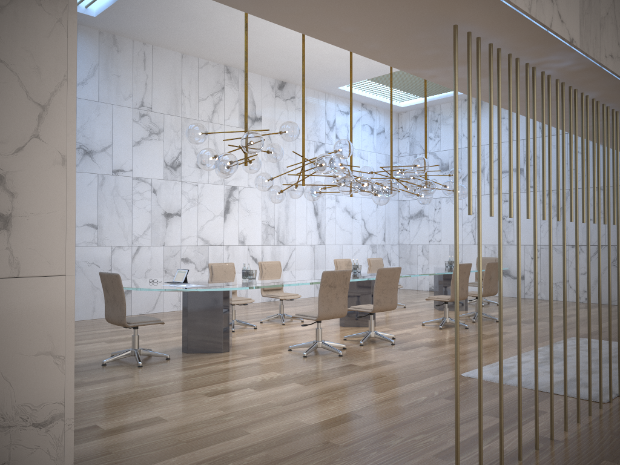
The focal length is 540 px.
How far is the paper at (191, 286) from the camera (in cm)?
592.0
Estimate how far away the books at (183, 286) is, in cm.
599.4
